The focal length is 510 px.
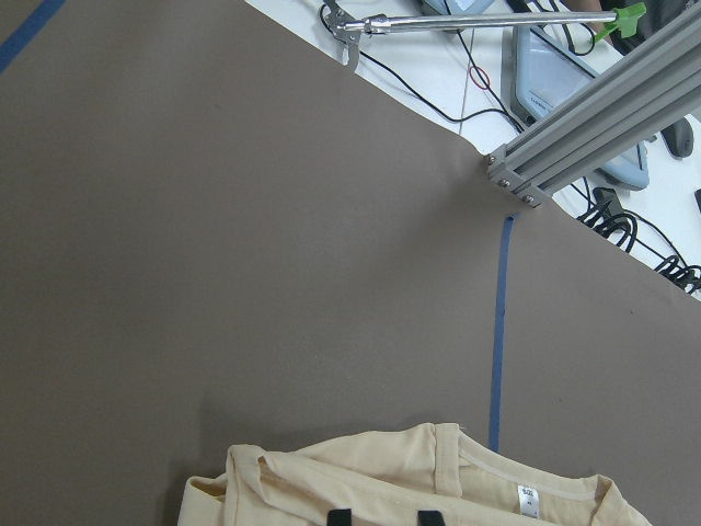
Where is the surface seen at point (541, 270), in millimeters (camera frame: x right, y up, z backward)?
(184, -4, -492)

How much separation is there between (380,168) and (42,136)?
0.24 m

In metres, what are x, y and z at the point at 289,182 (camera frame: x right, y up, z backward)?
(-0.045, 0.062, -0.376)

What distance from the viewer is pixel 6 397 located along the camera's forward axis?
240mm

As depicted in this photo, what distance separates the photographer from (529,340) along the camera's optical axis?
44.4cm

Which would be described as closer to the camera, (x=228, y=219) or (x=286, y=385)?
(x=286, y=385)

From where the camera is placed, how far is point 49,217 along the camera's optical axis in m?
0.28

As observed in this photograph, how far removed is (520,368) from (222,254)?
0.860ft

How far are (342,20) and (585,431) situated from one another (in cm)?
52.2

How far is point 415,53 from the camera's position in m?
0.71

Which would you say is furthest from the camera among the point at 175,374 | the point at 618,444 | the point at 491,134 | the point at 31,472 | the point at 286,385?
the point at 491,134

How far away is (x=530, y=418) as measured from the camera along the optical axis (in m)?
0.41

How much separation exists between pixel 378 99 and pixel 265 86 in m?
0.11

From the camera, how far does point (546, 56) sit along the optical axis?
2.846 ft

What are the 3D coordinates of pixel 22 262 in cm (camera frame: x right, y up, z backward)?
(-17.2, 0.2, -26.6)

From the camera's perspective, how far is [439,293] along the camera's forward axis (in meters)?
0.41

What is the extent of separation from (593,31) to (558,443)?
2.966 ft

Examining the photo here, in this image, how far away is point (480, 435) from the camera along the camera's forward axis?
1.240 ft

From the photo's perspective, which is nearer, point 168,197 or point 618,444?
point 168,197

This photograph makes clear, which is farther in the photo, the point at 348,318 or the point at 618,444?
the point at 618,444

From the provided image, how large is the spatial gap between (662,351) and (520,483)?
282mm

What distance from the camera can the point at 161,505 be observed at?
0.26m

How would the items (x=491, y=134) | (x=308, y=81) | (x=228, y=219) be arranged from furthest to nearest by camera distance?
(x=491, y=134) → (x=308, y=81) → (x=228, y=219)
